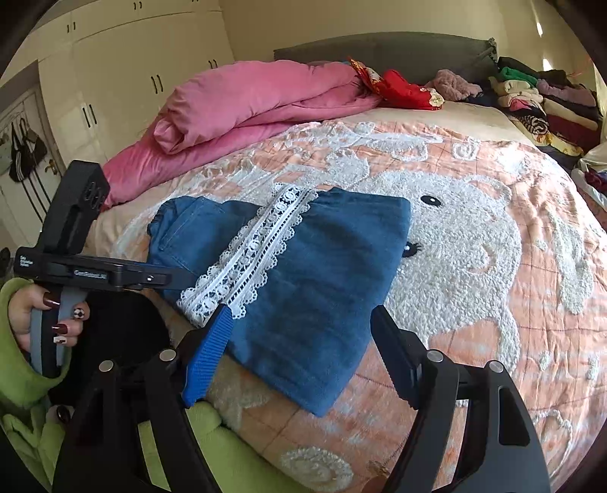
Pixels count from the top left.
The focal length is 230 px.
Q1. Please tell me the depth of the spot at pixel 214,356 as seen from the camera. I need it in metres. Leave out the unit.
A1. 0.087

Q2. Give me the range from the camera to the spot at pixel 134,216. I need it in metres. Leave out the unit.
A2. 0.467

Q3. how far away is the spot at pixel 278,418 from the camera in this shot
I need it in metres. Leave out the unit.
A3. 0.151

